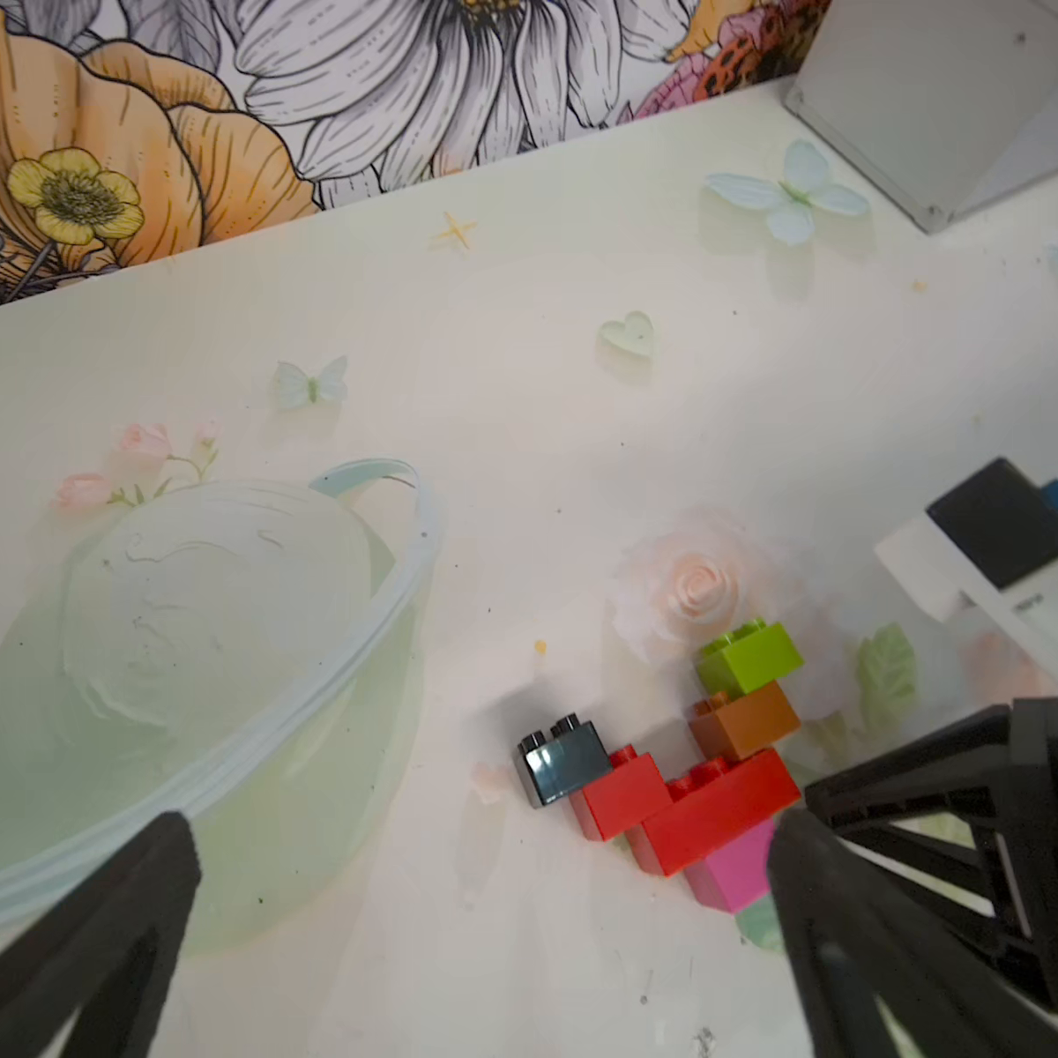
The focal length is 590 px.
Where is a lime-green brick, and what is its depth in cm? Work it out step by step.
Pixel: (755, 655)
Endpoints: (702, 682), (789, 637)
Apparent size = √((789 - 702)² + (682 - 637)²) = 98 px
True size ≈ 4.3 cm
Depth = focal length × true size / apparent size = 590 × 4.3 / 98 = 25.9 cm
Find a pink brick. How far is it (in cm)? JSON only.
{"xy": [726, 879], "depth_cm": 22.4}
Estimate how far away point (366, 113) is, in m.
0.377
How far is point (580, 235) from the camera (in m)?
0.408
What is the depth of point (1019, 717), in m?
0.190
